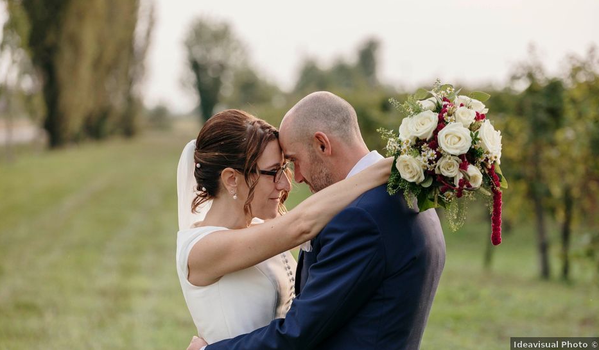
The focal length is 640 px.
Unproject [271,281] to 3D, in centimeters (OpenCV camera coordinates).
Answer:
(-15, 56, 336)

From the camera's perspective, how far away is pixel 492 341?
24.5 ft

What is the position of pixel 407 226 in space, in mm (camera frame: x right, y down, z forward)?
(473, 227, 2797)

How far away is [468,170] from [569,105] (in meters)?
6.72

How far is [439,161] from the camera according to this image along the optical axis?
103 inches

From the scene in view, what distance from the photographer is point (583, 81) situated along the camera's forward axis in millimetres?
8342

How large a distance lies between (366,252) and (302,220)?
367 millimetres

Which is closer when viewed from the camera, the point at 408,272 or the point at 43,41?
the point at 408,272

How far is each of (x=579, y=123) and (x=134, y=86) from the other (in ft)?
162

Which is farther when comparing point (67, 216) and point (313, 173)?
point (67, 216)

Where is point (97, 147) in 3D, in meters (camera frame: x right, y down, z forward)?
(-14.06, -1.95, 44.48)

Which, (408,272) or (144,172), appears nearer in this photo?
(408,272)

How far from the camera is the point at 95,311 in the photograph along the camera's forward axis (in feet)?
30.7

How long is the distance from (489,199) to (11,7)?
15.0 m

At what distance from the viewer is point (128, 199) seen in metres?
23.0

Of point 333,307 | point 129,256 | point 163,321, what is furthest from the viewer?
point 129,256

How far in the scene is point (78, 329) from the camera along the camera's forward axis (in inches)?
330

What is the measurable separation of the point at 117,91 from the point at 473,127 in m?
49.8

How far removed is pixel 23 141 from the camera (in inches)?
1725

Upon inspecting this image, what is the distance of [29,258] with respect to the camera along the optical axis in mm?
12964

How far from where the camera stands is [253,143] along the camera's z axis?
10.6ft

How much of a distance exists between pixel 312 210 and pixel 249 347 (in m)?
0.69

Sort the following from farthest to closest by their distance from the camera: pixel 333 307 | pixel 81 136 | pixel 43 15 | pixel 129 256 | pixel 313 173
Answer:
1. pixel 81 136
2. pixel 43 15
3. pixel 129 256
4. pixel 313 173
5. pixel 333 307
